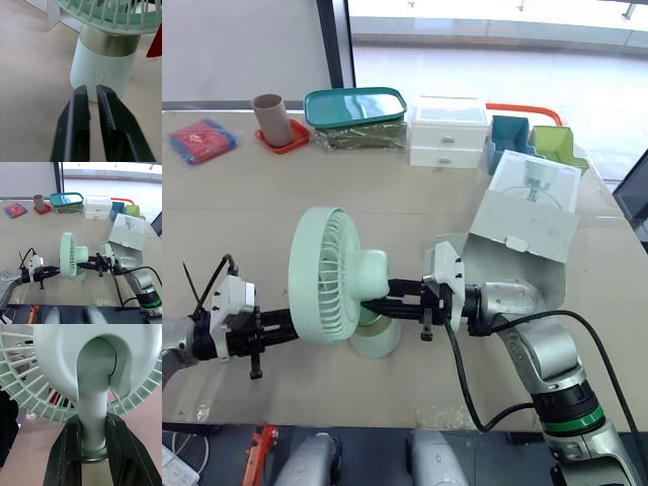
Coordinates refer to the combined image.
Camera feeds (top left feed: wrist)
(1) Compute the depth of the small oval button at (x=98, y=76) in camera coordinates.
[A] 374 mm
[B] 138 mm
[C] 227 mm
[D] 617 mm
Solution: [B] 138 mm
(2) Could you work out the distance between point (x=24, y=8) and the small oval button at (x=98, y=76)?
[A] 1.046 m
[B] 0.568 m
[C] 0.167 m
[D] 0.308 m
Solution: [D] 0.308 m
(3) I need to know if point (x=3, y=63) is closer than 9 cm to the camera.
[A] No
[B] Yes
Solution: [A] No
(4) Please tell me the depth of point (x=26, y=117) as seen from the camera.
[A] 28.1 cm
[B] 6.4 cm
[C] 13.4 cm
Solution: [C] 13.4 cm
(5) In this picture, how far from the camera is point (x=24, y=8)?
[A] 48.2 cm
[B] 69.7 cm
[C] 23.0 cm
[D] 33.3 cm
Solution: [D] 33.3 cm
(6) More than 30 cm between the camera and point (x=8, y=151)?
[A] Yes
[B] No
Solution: [B] No
